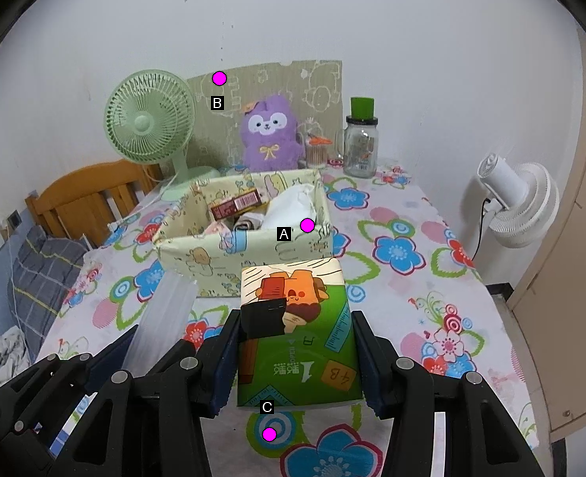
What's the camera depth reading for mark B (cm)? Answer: 52.5
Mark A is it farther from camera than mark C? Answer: Yes
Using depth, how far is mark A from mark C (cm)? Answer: 22.6
